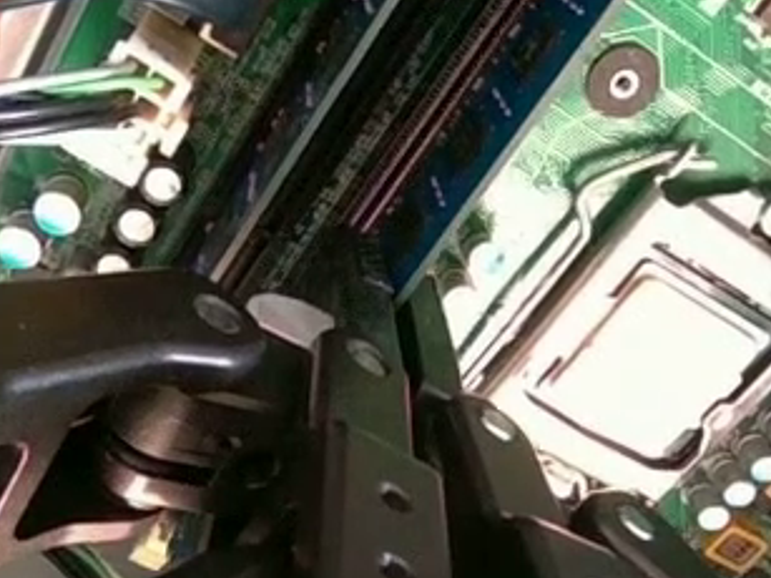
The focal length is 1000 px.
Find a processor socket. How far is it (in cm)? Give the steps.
Pixel: (669, 332)
Endpoints: (551, 454), (760, 236)
Size in the image = √((760 - 551)² + (454 - 236)²) = 302 px
True size ≈ 5.5 cm
Depth = focal length × true size / size in the image = 1000 × 5.5 / 302 = 18.2 cm
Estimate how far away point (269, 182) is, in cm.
13.9
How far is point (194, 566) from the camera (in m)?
0.089
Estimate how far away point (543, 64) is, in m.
0.143
